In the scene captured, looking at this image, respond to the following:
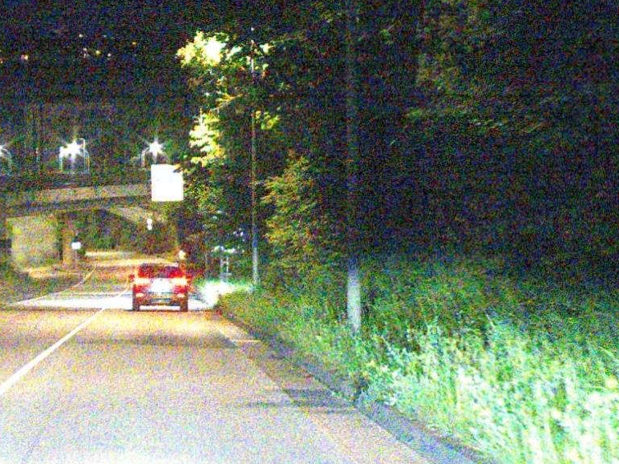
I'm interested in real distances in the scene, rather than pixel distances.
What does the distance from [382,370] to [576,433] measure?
13310 millimetres

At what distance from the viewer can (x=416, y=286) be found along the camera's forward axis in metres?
48.1

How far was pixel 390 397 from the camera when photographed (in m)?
25.8

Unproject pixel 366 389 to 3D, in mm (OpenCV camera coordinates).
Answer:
(612, 1703, 29824)

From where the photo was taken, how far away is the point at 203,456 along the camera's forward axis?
20945 millimetres

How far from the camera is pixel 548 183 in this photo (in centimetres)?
2977

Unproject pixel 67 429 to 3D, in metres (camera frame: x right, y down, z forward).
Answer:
(-2.13, 1.73, 24.13)

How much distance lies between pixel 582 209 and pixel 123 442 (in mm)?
6796

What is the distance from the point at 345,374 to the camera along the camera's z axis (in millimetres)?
33612

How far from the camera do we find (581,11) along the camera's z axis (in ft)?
95.2

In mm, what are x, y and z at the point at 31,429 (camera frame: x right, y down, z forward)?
(-2446, 1731, 24106)

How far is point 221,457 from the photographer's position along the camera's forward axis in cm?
2096

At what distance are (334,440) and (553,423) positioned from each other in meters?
5.16

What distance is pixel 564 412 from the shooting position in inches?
697

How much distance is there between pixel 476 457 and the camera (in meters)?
18.9
